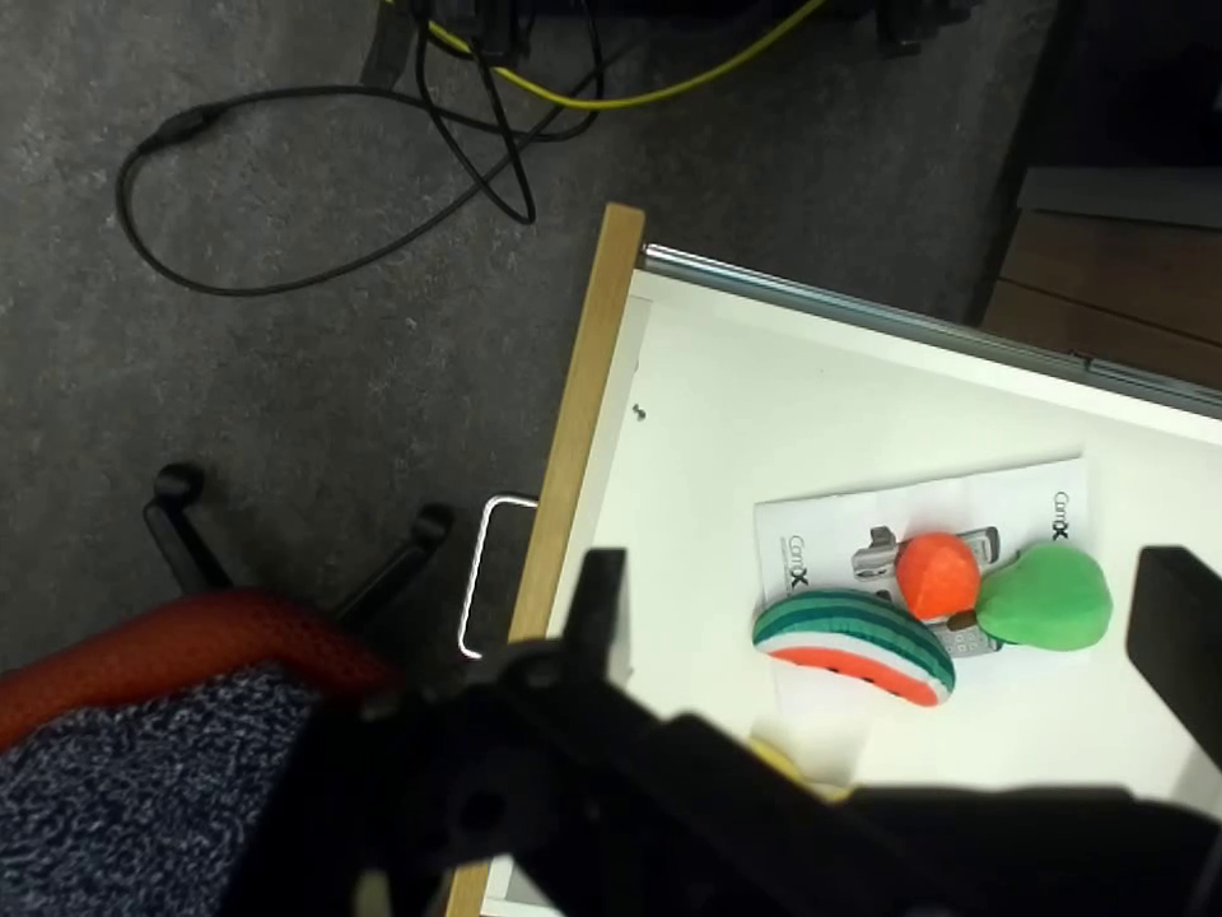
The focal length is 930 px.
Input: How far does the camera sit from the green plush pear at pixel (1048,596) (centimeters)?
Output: 56.0 centimeters
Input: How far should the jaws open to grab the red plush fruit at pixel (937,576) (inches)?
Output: 1.9 inches
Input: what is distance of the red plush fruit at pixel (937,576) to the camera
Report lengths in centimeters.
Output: 55.9 centimeters
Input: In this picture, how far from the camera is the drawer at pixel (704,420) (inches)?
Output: 22.3 inches
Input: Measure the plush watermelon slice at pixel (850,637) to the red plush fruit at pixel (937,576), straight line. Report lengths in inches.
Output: 2.5 inches
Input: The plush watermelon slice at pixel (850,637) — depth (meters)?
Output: 0.556 meters
